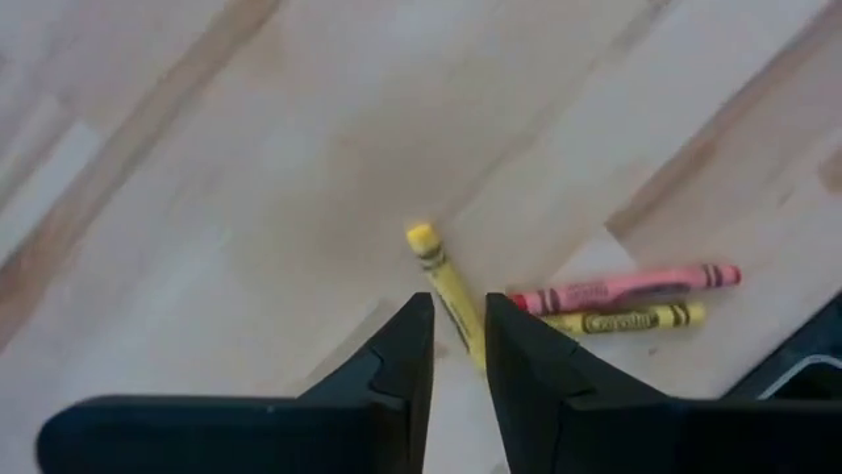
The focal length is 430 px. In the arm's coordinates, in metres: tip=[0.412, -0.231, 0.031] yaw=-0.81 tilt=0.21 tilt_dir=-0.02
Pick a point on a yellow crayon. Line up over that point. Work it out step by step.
Yellow crayon: pixel (449, 292)
Going straight down, the gripper lands at: (439, 276)
Gap right in the picture ≈ 0.004 m
Gap up in the picture ≈ -0.006 m
Picture right, in the arm's axes = (cos(yaw), sin(yaw)) = (cos(-0.81), sin(-0.81)) = (0.689, -0.724)
Picture up, in the arm's axes = (-sin(yaw), cos(yaw)) = (0.724, 0.689)
Move = gap right * picture right + gap up * picture up = 0.004 * (0.689, -0.724) + (-0.006) * (0.724, 0.689) = (-0.002, -0.007) m
Goal = tip + move = (0.412, -0.231) + (-0.002, -0.007) = (0.410, -0.238) m
Length of the move = sqrt((-0.002)^2 + (-0.007)^2) = 0.007 m
Lined up before moving (within 0.02 m)? 0.007 < 0.02, so yes
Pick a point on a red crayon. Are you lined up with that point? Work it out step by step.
Red crayon: pixel (629, 285)
Going straight down, the gripper lands at: (439, 276)
Gap right in the picture ≈ 0.069 m
Gap up in the picture ≈ -0.006 m
Picture right, in the arm's axes = (cos(yaw), sin(yaw)) = (cos(-0.81), sin(-0.81)) = (0.689, -0.724)
Picture up, in the arm's axes = (-sin(yaw), cos(yaw)) = (0.724, 0.689)
Move = gap right * picture right + gap up * picture up = 0.069 * (0.689, -0.724) + (-0.006) * (0.724, 0.689) = (0.043, -0.054) m
Goal = tip + move = (0.412, -0.231) + (0.043, -0.054) = (0.455, -0.285) m
Length of the move = sqrt(0.043^2 + (-0.054)^2) = 0.069 m
Lined up (within 0.02 m)? 0.069 >= 0.02, so no
